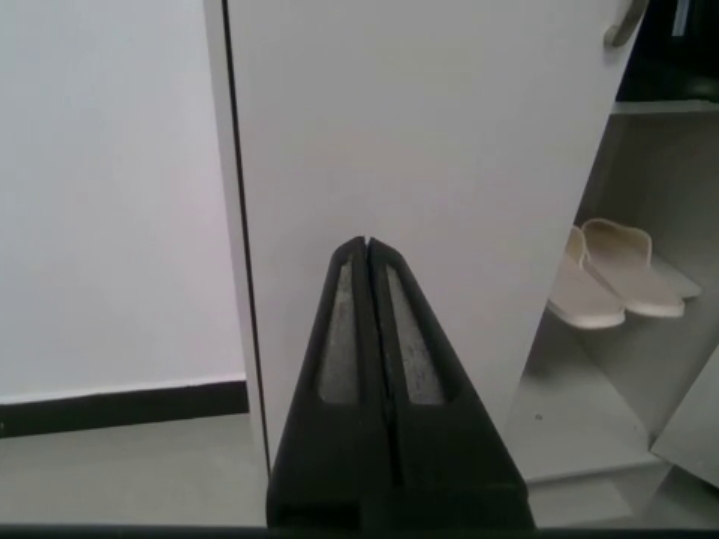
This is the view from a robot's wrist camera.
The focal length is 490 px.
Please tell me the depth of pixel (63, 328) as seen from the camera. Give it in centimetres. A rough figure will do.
52 cm.
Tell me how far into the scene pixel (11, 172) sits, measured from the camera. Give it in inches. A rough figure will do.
17 in.
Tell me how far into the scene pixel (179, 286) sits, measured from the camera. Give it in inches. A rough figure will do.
21 in.
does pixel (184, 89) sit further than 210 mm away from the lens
Yes.
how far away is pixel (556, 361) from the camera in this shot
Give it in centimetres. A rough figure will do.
60 cm.
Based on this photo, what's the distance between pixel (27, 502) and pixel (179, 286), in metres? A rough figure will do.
0.31 m.
